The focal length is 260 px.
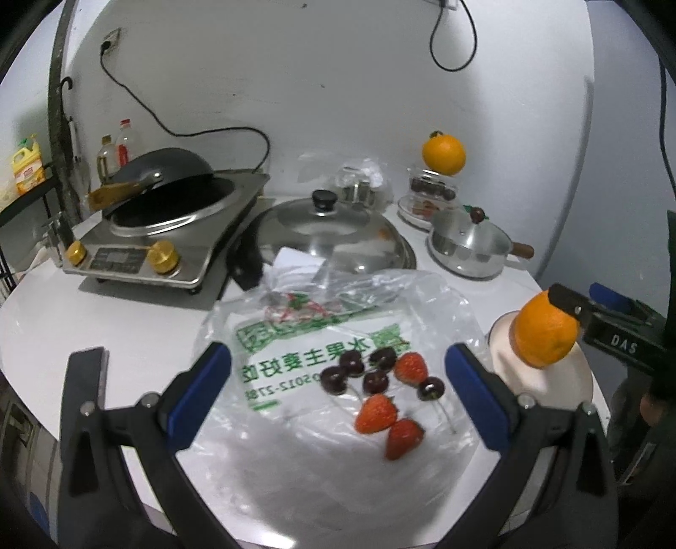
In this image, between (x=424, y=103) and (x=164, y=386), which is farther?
(x=424, y=103)

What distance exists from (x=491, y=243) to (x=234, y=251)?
469 millimetres

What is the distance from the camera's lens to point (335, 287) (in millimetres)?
293

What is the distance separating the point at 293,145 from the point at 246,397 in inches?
22.73

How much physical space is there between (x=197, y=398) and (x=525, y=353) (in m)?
0.334

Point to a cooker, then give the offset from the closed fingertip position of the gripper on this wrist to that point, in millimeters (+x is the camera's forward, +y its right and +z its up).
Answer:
(165,207), offset (228, -289, 146)

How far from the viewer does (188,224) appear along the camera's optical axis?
1.113 ft

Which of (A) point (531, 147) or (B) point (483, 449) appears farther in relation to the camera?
(A) point (531, 147)

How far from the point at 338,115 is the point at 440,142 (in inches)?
10.10

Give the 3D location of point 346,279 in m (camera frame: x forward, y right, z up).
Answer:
(0.295, 0.011, -0.007)

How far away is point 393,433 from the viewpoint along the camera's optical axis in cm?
18.6

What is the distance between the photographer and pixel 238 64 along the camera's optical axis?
455 mm

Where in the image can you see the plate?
(562, 389)

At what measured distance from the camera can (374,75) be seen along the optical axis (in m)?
0.480

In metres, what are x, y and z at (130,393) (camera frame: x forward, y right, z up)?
(0.196, -0.230, -0.134)

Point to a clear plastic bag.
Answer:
(304, 334)

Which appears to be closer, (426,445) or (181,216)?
(426,445)

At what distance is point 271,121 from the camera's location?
0.554 meters

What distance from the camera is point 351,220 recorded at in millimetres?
402

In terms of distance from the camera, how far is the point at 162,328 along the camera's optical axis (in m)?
0.280
